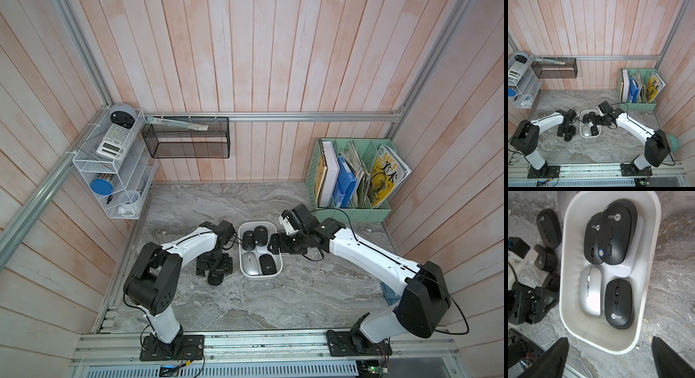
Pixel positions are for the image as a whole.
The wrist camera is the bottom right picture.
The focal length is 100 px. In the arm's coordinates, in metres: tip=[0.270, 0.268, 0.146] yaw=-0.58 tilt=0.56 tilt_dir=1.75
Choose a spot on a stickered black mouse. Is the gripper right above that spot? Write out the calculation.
Stickered black mouse: at (617, 233)
Going straight down, the gripper lands at: (636, 305)
Error right in the image ≈ -0.022 m
Error up in the image ≈ 0.118 m
Image right, in the arm's axes = (cos(yaw), sin(yaw)) = (cos(-0.58), sin(-0.58)) = (0.836, -0.548)
Image up, in the arm's axes = (-sin(yaw), cos(yaw)) = (0.548, 0.836)
Move = error right · image right + error up · image up = -0.022 · (0.836, -0.548) + 0.118 · (0.548, 0.836) = (0.046, 0.111) m
Target = tip + move = (0.270, 0.268) + (0.046, 0.111) = (0.316, 0.379) m
Length of the move = √(0.046² + 0.111²) = 0.120 m
Lined up (within 0.02 m)? 0.120 ≥ 0.02, so no
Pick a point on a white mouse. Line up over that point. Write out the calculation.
White mouse: at (629, 268)
Going straight down, the gripper lands at: (636, 305)
Error right in the image ≈ -0.013 m
Error up in the image ≈ 0.069 m
Image right, in the arm's axes = (cos(yaw), sin(yaw)) = (cos(-0.58), sin(-0.58)) = (0.836, -0.548)
Image up, in the arm's axes = (-sin(yaw), cos(yaw)) = (0.548, 0.836)
Move = error right · image right + error up · image up = -0.013 · (0.836, -0.548) + 0.069 · (0.548, 0.836) = (0.027, 0.065) m
Target = tip + move = (0.270, 0.268) + (0.027, 0.065) = (0.297, 0.333) m
Length of the move = √(0.027² + 0.065²) = 0.070 m
Lined up before the move (within 0.02 m)? 0.070 ≥ 0.02, so no
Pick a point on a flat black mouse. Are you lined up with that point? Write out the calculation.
Flat black mouse: at (618, 304)
Going straight down, the gripper lands at: (636, 305)
Error right in the image ≈ -0.029 m
Error up in the image ≈ 0.005 m
Image right, in the arm's axes = (cos(yaw), sin(yaw)) = (cos(-0.58), sin(-0.58)) = (0.836, -0.548)
Image up, in the arm's axes = (-sin(yaw), cos(yaw)) = (0.548, 0.836)
Move = error right · image right + error up · image up = -0.029 · (0.836, -0.548) + 0.005 · (0.548, 0.836) = (-0.022, 0.020) m
Target = tip + move = (0.270, 0.268) + (-0.022, 0.020) = (0.248, 0.288) m
Length of the move = √((-0.022)² + 0.020²) = 0.030 m
Lined up (within 0.02 m)? 0.030 ≥ 0.02, so no
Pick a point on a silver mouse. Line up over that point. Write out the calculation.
Silver mouse: at (590, 291)
Going straight down, the gripper lands at: (636, 305)
Error right in the image ≈ -0.094 m
Error up in the image ≈ 0.025 m
Image right, in the arm's axes = (cos(yaw), sin(yaw)) = (cos(-0.58), sin(-0.58)) = (0.836, -0.548)
Image up, in the arm's axes = (-sin(yaw), cos(yaw)) = (0.548, 0.836)
Move = error right · image right + error up · image up = -0.094 · (0.836, -0.548) + 0.025 · (0.548, 0.836) = (-0.065, 0.072) m
Target = tip + move = (0.270, 0.268) + (-0.065, 0.072) = (0.205, 0.340) m
Length of the move = √((-0.065)² + 0.072²) = 0.097 m
Lined up before the move (within 0.02 m)? 0.097 ≥ 0.02, so no
